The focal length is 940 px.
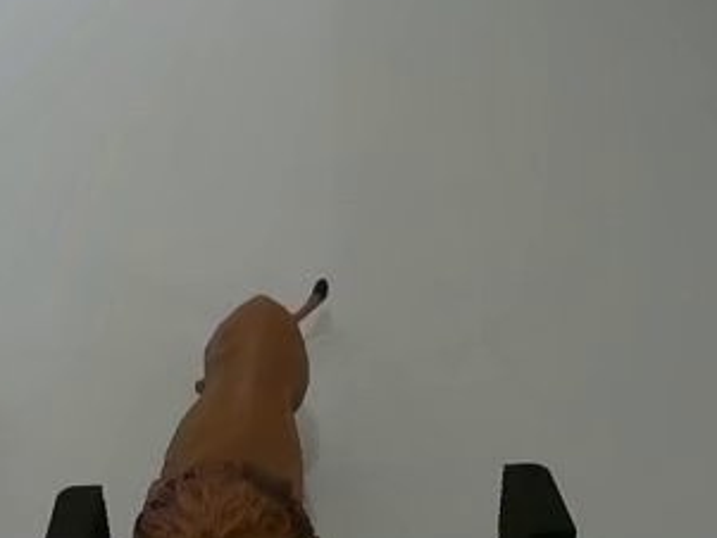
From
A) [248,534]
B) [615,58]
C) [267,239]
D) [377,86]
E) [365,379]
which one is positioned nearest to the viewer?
[248,534]

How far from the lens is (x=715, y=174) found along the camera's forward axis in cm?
34.9

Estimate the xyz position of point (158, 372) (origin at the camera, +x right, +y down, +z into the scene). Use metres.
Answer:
(-0.054, 0.028, 0.249)

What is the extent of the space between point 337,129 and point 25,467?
0.512ft

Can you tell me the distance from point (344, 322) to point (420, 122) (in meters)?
0.093

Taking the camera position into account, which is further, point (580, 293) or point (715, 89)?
point (715, 89)

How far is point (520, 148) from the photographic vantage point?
33.6cm

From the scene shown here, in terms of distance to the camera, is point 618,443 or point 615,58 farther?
point 615,58

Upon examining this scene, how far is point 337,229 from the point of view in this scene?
0.962ft

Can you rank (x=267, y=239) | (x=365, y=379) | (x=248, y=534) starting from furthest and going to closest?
(x=267, y=239), (x=365, y=379), (x=248, y=534)

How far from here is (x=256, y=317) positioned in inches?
7.93

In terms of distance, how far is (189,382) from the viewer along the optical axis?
249mm

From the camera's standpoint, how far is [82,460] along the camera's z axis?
0.229m

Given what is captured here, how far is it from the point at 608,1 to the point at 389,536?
0.871 feet

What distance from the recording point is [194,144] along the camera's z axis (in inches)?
11.93

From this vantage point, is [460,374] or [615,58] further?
[615,58]

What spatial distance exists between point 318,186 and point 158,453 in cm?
10.7

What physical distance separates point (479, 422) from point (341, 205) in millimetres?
83

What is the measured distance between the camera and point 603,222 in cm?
32.1

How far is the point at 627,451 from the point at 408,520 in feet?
0.226

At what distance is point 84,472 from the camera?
227mm

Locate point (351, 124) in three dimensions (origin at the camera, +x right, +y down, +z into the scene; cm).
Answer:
(-0.3, -5.0, 32.4)

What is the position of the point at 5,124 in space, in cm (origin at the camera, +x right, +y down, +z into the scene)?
(-11.2, -4.6, 29.0)
